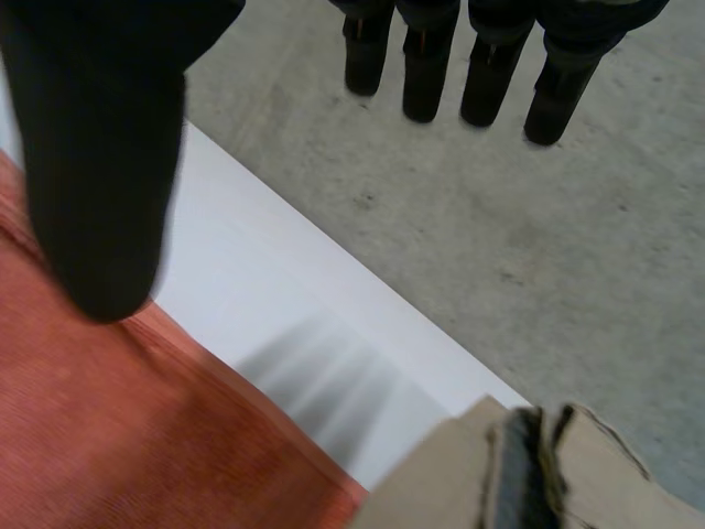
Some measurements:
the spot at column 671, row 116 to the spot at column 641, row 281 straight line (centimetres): 17.7
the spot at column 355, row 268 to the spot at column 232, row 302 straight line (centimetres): 18.8
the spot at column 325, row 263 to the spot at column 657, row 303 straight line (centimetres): 39.4
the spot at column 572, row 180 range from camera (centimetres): 48.9
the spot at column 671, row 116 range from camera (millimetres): 448
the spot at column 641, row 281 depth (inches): 19.0
